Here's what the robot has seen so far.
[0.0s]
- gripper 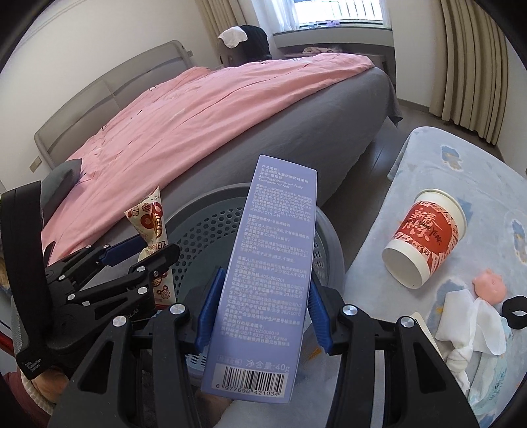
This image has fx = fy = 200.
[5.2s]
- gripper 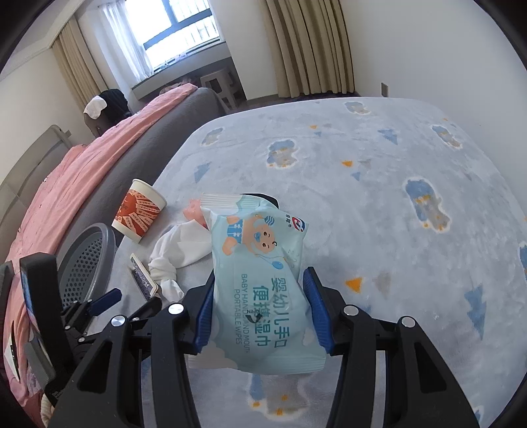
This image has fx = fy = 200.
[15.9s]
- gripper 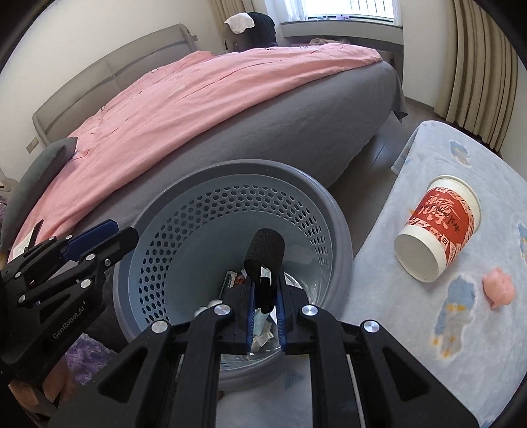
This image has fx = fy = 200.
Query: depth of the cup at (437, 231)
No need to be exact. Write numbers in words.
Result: One hundred ten millimetres.
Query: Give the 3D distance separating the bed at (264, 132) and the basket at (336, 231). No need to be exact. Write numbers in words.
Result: Two hundred forty-six millimetres.
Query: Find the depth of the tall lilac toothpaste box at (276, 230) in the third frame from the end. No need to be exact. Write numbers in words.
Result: One hundred fourteen millimetres.
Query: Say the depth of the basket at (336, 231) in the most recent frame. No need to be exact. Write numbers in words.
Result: One hundred sixty-nine millimetres.
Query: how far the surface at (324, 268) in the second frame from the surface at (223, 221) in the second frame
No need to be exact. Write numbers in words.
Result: One hundred fifteen millimetres.
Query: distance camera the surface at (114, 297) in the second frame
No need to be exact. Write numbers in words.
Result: One hundred ninety-three millimetres.
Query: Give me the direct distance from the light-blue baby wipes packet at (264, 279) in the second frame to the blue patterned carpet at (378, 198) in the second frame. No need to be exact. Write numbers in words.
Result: One hundred eighty-seven millimetres.
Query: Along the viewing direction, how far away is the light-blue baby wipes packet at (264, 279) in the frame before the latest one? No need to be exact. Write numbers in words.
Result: Ninety-eight millimetres.
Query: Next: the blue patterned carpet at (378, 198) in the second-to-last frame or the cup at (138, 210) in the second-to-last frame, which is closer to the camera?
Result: The blue patterned carpet.
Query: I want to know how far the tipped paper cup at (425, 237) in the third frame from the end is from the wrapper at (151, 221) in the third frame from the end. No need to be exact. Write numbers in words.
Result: Two hundred forty-six millimetres.
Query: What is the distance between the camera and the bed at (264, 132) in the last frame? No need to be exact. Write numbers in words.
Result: Three hundred thirty-eight millimetres.
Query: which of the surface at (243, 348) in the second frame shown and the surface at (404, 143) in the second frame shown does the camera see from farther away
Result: The surface at (404, 143) in the second frame shown.
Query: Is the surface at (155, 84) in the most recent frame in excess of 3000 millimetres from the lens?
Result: No.
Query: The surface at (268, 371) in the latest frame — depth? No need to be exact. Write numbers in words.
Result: One hundred eleven millimetres.
